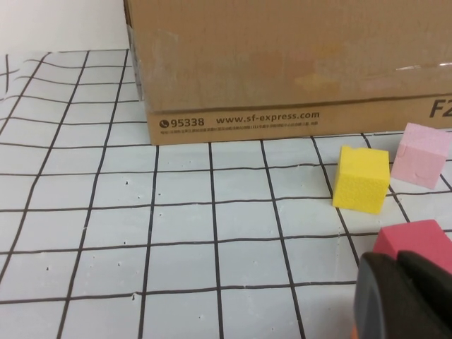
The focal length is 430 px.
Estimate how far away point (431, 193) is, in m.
0.364
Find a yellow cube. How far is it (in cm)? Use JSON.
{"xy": [361, 183], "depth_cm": 32.9}
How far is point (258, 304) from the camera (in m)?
0.283
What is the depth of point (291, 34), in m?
0.343
